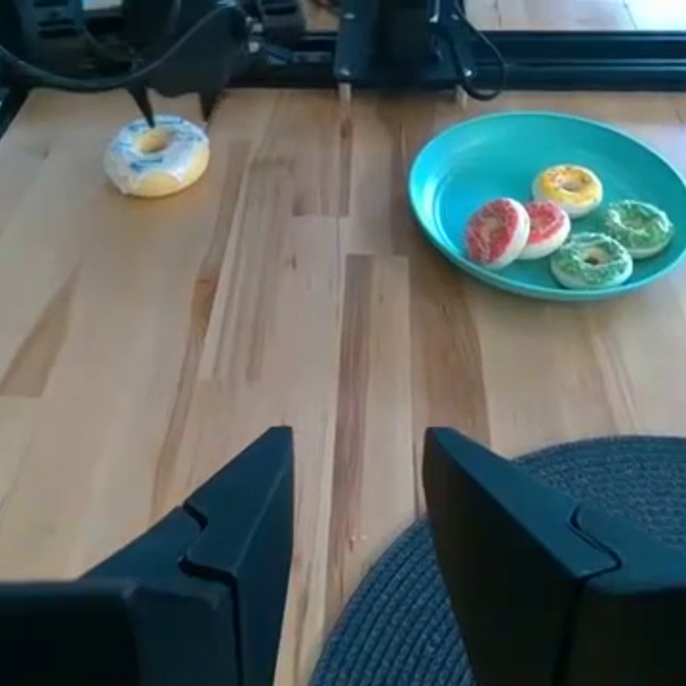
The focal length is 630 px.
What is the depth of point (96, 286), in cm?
44.0
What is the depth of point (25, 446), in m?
0.363
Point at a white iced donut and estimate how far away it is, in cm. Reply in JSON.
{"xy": [157, 159], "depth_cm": 48.5}
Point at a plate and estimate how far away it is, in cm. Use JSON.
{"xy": [479, 162], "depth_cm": 49.3}
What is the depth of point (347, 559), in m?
0.317
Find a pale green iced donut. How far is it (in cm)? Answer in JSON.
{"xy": [635, 220], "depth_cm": 43.2}
